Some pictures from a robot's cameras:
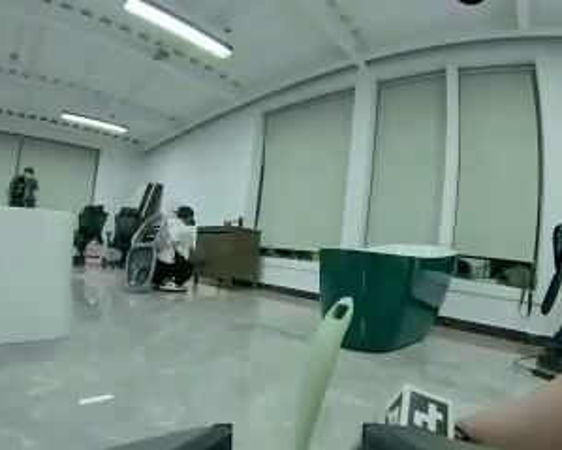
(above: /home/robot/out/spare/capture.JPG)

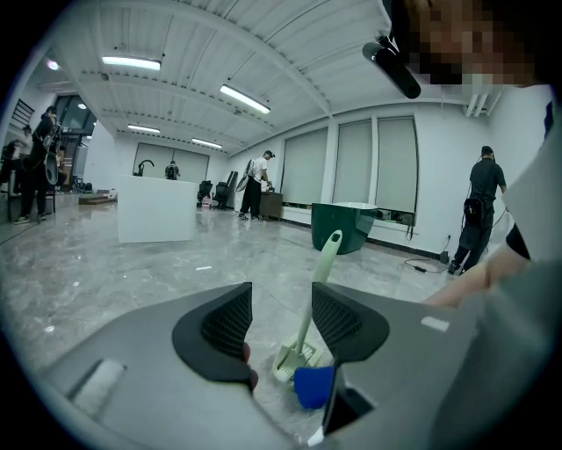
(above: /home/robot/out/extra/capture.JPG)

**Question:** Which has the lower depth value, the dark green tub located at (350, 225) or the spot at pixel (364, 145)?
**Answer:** the dark green tub located at (350, 225)

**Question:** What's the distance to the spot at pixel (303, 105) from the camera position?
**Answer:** around 8.1 ft

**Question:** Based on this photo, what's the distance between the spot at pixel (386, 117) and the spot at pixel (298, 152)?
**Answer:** around 7.7 ft

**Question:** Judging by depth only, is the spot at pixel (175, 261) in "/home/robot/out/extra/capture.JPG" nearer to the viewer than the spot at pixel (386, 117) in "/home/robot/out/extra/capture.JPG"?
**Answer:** yes

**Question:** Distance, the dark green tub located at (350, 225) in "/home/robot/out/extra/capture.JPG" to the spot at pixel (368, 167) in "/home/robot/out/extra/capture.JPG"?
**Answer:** around 6.0 ft

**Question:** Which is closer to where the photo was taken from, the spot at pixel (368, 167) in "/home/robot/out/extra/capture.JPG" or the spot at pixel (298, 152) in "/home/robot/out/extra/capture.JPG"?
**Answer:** the spot at pixel (368, 167) in "/home/robot/out/extra/capture.JPG"

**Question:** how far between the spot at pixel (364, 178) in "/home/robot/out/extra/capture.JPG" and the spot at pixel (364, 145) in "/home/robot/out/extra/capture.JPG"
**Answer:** around 2.4 ft

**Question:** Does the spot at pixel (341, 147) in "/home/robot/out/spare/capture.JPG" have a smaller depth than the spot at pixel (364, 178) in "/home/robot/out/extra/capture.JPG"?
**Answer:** no

